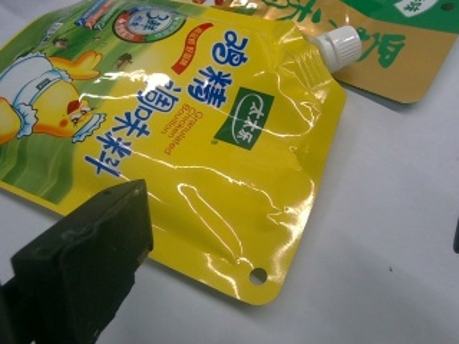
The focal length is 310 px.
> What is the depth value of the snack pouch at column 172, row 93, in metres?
0.154
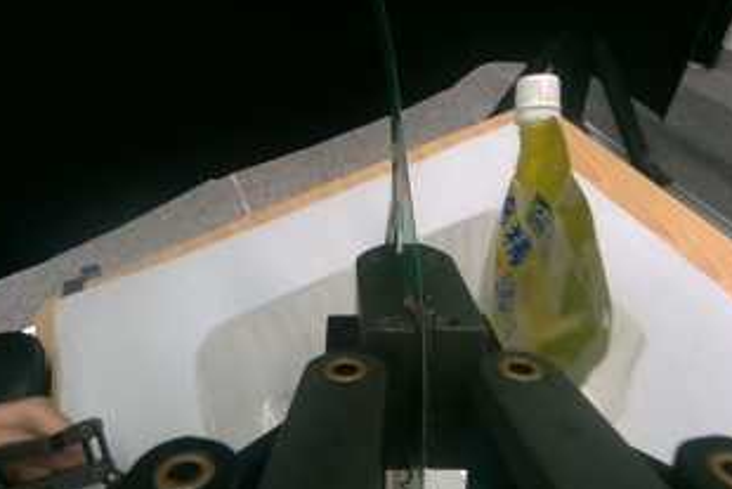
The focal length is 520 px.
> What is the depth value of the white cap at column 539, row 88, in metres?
0.231
